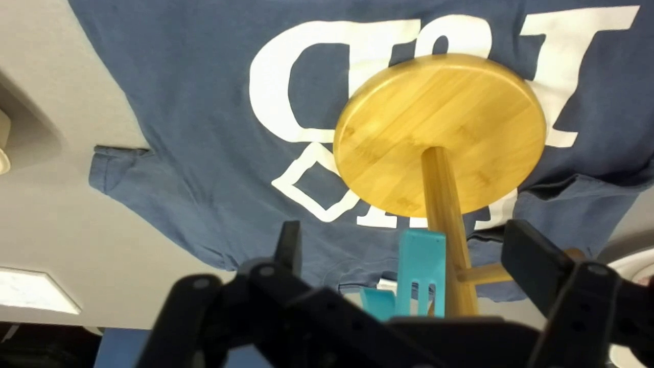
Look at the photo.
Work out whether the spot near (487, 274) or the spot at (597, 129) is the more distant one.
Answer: The spot at (597, 129).
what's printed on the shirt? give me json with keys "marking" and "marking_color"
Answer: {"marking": "large block lettering", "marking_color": "white"}
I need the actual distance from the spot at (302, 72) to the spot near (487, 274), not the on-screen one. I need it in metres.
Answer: 0.177 m.
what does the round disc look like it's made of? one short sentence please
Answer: it looks like it's made of light-coloured wood, maybe bamboo.
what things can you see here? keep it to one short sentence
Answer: there's a wooden stand with a round base, a dark blue shirt, a teal slotted piece and a black gripper on a pale surface.
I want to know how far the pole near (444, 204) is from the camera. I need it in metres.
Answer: 0.242 m.
